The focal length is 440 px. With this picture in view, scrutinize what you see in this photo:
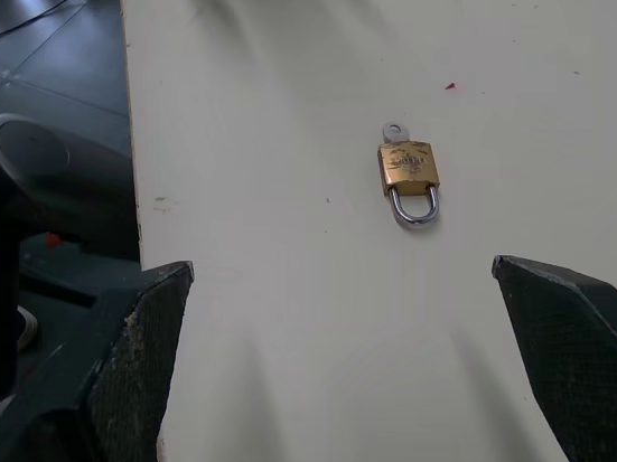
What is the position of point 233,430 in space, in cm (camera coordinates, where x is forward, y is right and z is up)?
(15.3, -2.6, -7.0)

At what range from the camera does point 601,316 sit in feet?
0.225

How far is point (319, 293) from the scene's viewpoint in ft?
0.586

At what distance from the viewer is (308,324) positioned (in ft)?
0.566

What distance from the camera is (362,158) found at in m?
0.212

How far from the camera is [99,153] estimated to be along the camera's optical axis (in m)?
0.389

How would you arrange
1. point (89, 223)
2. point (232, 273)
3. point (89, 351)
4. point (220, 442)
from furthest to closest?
point (89, 223) > point (232, 273) > point (220, 442) > point (89, 351)

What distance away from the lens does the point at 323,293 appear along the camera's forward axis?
0.179m

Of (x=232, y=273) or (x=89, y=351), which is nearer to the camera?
(x=89, y=351)

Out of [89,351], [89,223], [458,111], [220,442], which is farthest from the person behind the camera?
[89,223]

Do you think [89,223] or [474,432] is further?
[89,223]

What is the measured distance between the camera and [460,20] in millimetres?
269

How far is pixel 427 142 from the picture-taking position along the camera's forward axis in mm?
218

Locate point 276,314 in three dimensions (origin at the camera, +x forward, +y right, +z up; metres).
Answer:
(0.175, -0.013, -0.033)

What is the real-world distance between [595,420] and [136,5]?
304 millimetres

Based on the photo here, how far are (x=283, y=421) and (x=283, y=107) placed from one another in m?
0.151

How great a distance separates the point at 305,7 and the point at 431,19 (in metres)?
0.079

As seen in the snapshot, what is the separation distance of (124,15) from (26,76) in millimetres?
1137

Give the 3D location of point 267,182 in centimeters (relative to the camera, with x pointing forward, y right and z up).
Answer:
(20.5, -1.9, 2.3)

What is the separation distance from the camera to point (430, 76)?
24.3cm

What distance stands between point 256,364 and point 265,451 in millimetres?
30

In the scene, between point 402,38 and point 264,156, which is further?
point 402,38

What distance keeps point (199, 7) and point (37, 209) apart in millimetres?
204
